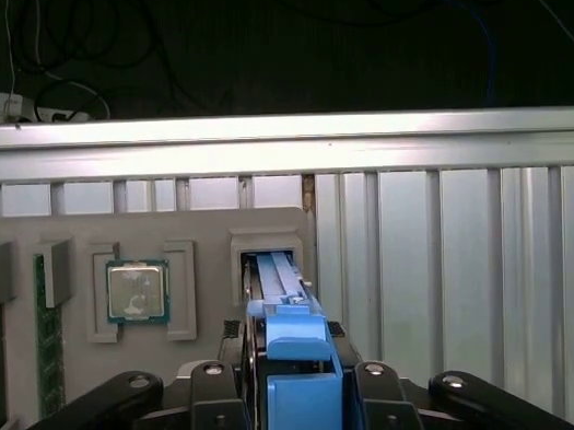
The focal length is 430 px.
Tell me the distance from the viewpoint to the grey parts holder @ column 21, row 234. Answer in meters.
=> 0.263 meters
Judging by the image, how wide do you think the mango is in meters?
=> mango not visible
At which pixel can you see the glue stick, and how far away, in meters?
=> not found
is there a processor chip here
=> yes
